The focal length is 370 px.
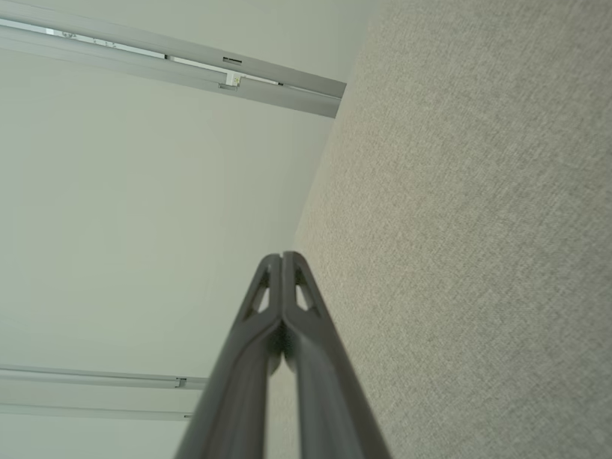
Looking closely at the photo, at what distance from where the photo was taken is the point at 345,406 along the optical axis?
6.1 cm

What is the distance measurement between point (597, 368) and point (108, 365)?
1.31 m

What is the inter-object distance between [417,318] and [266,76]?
619 millimetres

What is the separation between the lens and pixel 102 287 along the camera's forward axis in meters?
0.95

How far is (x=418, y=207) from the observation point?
24.3 cm

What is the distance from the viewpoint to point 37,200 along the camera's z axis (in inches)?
30.57

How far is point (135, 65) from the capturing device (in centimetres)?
65.9

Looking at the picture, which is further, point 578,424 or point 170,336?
point 170,336

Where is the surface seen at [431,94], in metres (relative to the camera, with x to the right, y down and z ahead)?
(0.082, -0.088, 0.249)

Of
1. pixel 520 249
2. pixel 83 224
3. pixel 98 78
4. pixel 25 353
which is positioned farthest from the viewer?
pixel 25 353

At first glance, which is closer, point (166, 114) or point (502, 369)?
point (502, 369)

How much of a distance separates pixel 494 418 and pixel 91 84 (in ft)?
2.58

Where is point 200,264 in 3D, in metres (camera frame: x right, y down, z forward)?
(-0.279, 0.095, 0.954)

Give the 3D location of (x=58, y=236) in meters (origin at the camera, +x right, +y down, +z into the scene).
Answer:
(-0.603, 0.018, 0.838)

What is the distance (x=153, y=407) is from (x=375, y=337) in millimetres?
1210

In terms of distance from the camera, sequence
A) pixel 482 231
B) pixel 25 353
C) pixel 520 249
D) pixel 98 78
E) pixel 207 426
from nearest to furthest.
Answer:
pixel 207 426 → pixel 520 249 → pixel 482 231 → pixel 98 78 → pixel 25 353

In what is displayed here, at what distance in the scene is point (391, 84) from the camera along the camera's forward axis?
30.7 cm

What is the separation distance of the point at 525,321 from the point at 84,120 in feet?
2.63

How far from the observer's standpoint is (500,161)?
18.8cm

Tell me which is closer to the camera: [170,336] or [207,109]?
[207,109]

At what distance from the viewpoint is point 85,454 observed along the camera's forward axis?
3.410ft

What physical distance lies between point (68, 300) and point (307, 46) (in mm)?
894

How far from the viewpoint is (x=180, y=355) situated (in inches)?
45.72
